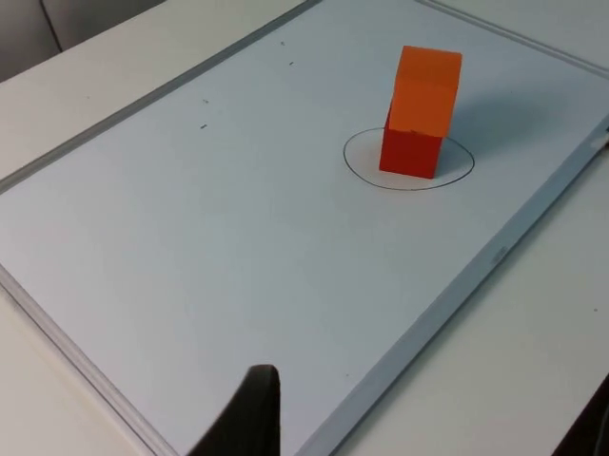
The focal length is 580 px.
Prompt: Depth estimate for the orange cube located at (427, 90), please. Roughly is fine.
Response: About 47 centimeters.

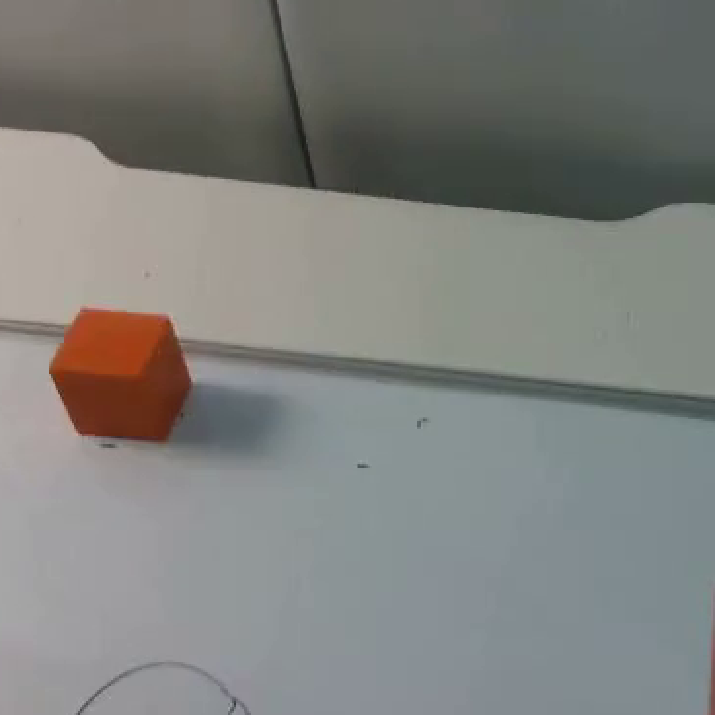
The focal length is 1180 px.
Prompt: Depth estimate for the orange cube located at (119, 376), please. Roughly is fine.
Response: About 61 centimeters.

